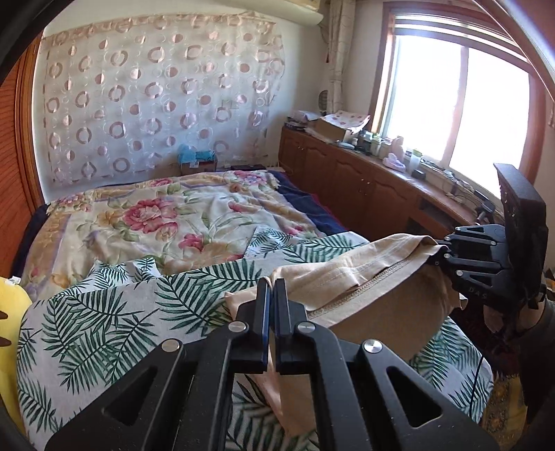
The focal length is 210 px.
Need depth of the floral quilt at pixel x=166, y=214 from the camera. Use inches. 31.8 inches.
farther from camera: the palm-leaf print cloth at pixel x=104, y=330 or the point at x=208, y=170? The point at x=208, y=170.
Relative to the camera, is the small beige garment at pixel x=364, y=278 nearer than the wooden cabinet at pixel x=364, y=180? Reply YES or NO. YES.
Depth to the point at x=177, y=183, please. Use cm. 101.9 centimetres.
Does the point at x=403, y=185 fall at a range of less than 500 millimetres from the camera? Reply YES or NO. NO.
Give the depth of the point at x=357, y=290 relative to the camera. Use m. 0.150 metres.
